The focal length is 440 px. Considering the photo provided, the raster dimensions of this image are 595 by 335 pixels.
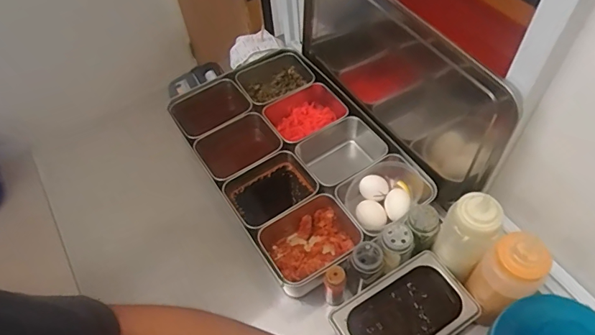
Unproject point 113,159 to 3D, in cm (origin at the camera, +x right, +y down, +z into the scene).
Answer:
(-34.4, -1.4, 82.3)

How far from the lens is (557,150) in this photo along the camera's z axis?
0.528 meters

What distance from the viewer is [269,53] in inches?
33.69

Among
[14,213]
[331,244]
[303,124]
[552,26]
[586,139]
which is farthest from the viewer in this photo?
[14,213]

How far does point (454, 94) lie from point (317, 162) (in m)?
0.290

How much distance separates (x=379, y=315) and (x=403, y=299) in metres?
0.040

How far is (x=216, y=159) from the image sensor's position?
2.812ft

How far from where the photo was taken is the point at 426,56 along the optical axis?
0.835 m

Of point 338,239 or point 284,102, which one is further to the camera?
point 284,102

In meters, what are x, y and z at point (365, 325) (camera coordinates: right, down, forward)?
(0.089, 0.206, 0.574)

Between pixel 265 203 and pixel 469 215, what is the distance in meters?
0.347

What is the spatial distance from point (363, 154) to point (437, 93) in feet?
0.574

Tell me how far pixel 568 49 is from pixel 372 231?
343 mm

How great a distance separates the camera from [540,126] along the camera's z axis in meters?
0.521

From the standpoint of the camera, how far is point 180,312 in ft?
1.252

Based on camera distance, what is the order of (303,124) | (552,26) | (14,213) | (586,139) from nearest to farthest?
(552,26)
(586,139)
(303,124)
(14,213)

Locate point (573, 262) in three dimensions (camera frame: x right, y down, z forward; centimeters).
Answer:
(36.5, 12.6, 58.0)

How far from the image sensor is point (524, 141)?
0.542 meters

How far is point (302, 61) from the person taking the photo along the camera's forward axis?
84.3cm

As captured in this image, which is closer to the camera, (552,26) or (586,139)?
(552,26)

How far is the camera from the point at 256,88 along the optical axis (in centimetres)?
87.6

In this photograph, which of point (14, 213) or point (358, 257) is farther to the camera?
point (14, 213)

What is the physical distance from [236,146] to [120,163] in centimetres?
21.6
